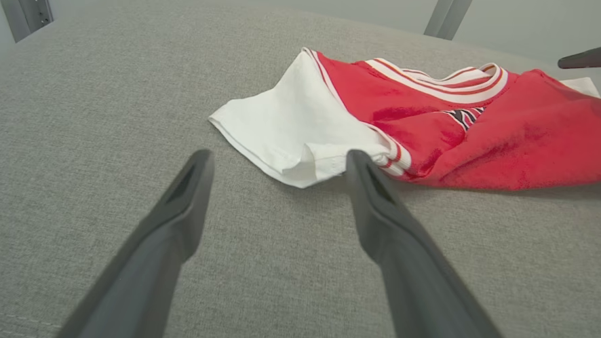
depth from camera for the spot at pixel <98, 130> Estimated at 22.7 centimetres.
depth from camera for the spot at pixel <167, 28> Estimated at 35.0 centimetres.
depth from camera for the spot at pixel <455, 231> Estimated at 23.5 centimetres.
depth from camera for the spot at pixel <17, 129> Estimated at 21.5 centimetres.
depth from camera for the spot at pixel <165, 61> Estimated at 30.0 centimetres.
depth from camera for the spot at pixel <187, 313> Estimated at 17.9 centimetres.
